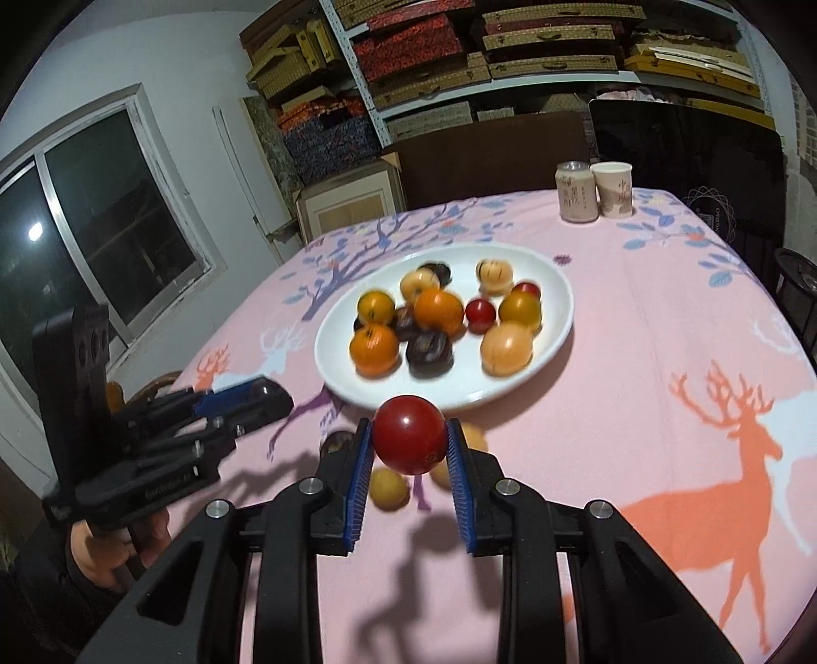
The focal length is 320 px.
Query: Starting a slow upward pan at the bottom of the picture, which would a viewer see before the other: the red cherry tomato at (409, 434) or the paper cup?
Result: the red cherry tomato
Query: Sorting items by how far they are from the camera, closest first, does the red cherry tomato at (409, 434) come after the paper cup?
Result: no
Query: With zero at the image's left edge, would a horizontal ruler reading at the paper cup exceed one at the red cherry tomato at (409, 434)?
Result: yes
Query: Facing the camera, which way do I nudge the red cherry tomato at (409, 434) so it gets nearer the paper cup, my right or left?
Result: left
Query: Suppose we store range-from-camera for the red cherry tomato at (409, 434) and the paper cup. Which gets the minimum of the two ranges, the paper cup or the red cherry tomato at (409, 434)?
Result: the red cherry tomato
